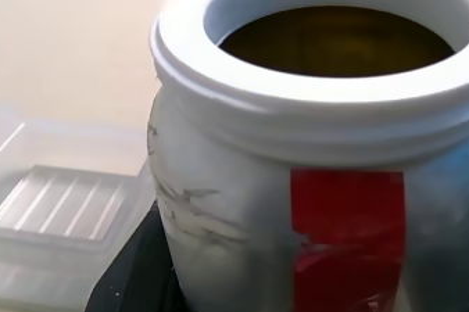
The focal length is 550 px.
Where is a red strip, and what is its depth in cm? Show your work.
Pixel: (347, 265)
Opposite edges: (295, 288), (397, 286)
Size in pixels = sqrt((397 - 295)**2 + (288 - 286)**2) = 102 px
Actual size ~ 1.4 cm
Depth = focal length * actual size / size in pixels = 550 * 1.4 / 102 = 7.5 cm
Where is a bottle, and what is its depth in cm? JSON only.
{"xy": [459, 208], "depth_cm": 7.4}
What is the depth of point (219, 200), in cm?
7.5
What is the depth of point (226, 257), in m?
0.079
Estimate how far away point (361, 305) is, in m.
0.077
